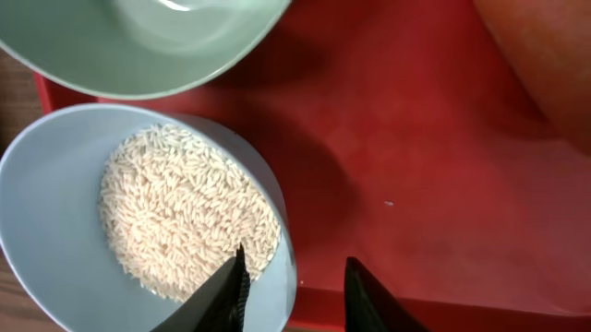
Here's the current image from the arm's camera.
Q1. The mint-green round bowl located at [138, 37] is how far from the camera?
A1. 12.6 cm

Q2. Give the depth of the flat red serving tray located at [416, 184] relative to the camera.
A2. 13.7 cm

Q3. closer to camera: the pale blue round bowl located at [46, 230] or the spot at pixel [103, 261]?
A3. the pale blue round bowl located at [46, 230]

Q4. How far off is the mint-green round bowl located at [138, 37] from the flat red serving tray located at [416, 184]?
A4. 13.7 cm

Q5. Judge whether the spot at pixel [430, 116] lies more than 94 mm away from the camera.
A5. yes

